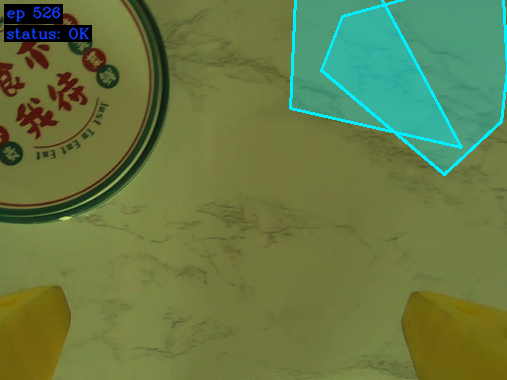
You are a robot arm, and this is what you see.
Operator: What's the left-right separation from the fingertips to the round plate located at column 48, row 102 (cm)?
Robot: 13.2 to the left
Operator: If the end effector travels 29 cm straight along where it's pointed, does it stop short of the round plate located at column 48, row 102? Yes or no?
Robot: No.
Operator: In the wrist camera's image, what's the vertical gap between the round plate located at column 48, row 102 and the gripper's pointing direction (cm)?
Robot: 2.0 up
